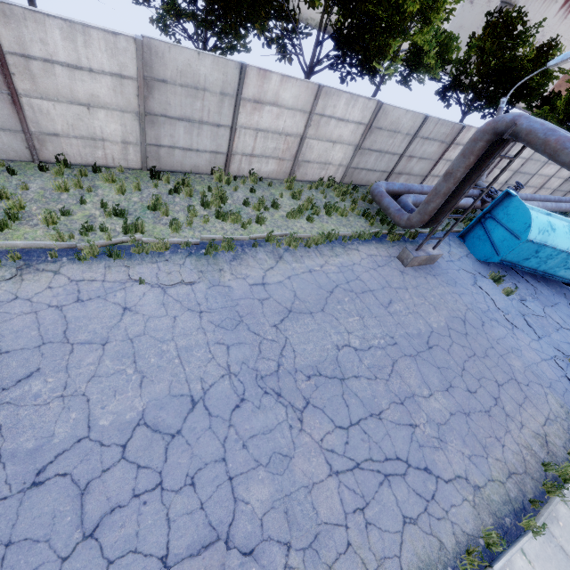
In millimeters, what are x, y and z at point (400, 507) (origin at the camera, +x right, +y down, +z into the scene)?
(2159, 4160, 5336)

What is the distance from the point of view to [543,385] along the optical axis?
8812 mm

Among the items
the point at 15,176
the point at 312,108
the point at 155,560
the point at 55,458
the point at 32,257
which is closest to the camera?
the point at 155,560

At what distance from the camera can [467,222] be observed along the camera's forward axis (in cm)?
1530

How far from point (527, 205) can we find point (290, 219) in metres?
9.51

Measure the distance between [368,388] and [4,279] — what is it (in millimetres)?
8257

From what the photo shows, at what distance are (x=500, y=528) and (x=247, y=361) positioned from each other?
237 inches

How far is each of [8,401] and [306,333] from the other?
5.78 meters

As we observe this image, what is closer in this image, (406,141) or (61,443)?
(61,443)

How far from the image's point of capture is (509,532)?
18.5 ft

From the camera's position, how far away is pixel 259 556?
431cm

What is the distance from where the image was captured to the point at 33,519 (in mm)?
3867

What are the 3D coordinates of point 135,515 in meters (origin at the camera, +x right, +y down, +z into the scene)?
(-2.20, 3.39, 4.20)

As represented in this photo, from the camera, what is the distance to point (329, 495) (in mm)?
5113

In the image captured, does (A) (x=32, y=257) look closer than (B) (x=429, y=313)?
Yes

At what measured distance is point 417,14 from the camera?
16062 millimetres

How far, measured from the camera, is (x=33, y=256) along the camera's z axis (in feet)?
21.2

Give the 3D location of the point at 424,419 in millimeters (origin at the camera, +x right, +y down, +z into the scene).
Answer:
(3297, 3171, 6742)

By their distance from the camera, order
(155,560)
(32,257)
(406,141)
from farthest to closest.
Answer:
(406,141) > (32,257) > (155,560)

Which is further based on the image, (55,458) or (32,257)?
(32,257)

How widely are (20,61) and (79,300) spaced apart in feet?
19.5

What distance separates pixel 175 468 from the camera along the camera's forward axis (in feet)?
15.4

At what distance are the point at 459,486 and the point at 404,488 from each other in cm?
134
